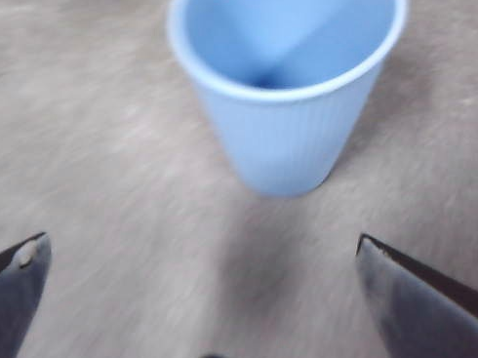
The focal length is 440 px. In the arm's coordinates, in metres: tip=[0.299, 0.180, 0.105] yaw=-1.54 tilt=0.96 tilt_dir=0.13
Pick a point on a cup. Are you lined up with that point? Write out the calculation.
Cup: at (291, 62)
Going straight down, the gripper lands at: (229, 318)
Offset right in the image ≈ 0.038 m
Offset up in the image ≈ 0.109 m
Image right, in the arm's axes = (cos(yaw), sin(yaw)) = (cos(-1.54), sin(-1.54)) = (0.031, -1.000)
Image up, in the arm's axes = (-sin(yaw), cos(yaw)) = (1.000, 0.031)
Move = offset right * image right + offset up * image up = 0.038 * (0.031, -1.000) + 0.109 * (1.000, 0.031) = (0.110, -0.035) m
Goal = tip + move = (0.299, 0.180) + (0.110, -0.035) = (0.409, 0.145) m
Length of the move = sqrt(0.110^2 + (-0.035)^2) = 0.115 m
Lined up (within 0.02 m)? 0.115 >= 0.02, so no
